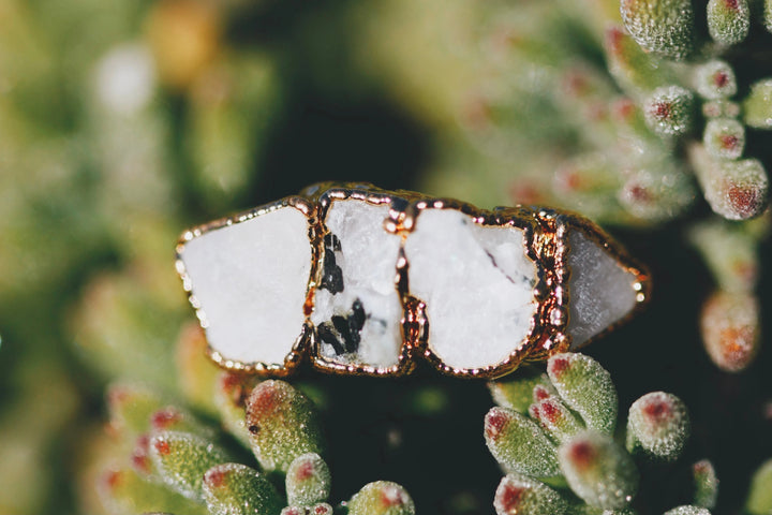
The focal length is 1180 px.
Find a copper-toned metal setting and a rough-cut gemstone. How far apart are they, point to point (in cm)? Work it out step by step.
Copper-toned metal setting: pixel (414, 308), depth ≈ 7.6 cm
Rough-cut gemstone: pixel (358, 287), depth ≈ 7.6 cm
Offset in the image plane ≈ 0.4 cm
Depth offset = 7.6 - 7.6 = 0.0 cm
Straight-line distance = √(offset in the image plane² + depth offset²) = √(0.4² + 0.0²) = 0.4 cm
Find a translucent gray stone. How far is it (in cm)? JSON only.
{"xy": [595, 289], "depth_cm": 7.8}
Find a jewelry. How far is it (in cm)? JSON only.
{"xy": [402, 282], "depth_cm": 7.6}
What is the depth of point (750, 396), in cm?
8.7
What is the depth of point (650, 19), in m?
0.077
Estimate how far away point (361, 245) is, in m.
0.077
